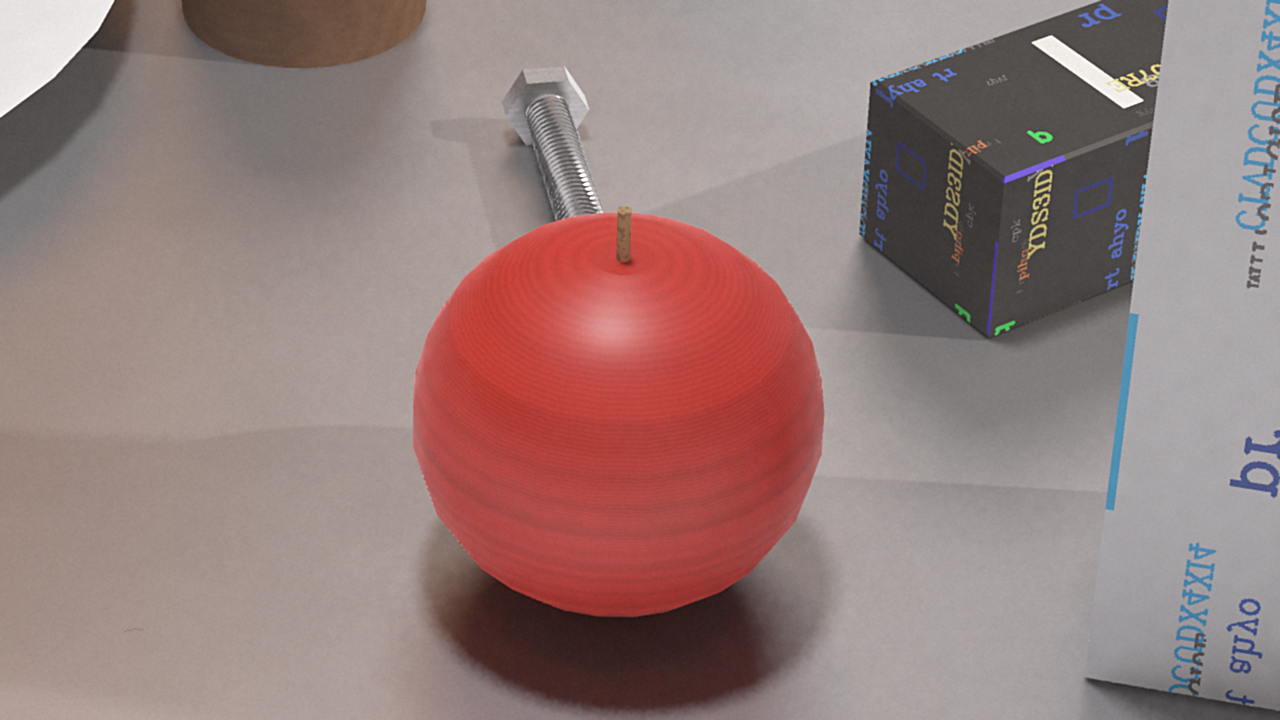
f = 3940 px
- What's the as-the-crow-flies distance from point column 205, row 280 to the bolt at column 554, row 136 in centimetres?
- approx. 8.1 centimeters
- what's the real distance point column 1050, row 272 to point column 1173, row 544
[centimetres]
- approx. 11.7 centimeters
- From where this photo was taken, how far away is the bolt at column 554, row 136 in centimetres?
- approx. 82.4 centimeters
- What depth does the camera see point column 1173, row 544 at in centimetres?
- approx. 68.5 centimeters
- how far away is point column 205, row 280 from the camera in this shot
[centimetres]
- approx. 80.0 centimeters
- Roughly how far is point column 1185, row 684 from point column 598, row 521 in the actual scene in centimetres?
- approx. 11.1 centimeters
- Looking at this photo, what's the depth of point column 1050, row 272 in centimetres?
- approx. 79.1 centimeters
- Checking: how far is point column 598, row 521 from my camera right now in centimetres?
- approx. 67.8 centimeters
